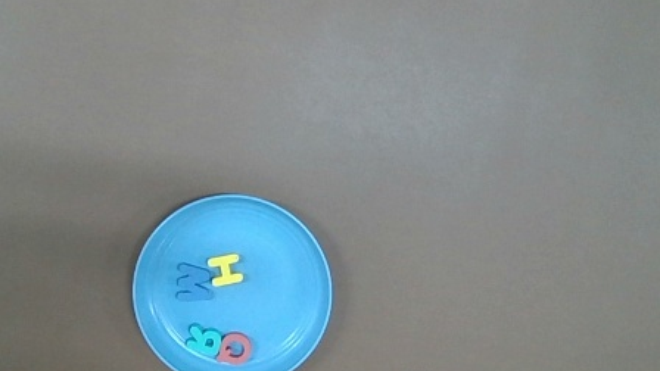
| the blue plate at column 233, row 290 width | 19.6 centimeters |
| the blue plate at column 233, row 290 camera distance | 58.2 centimeters |
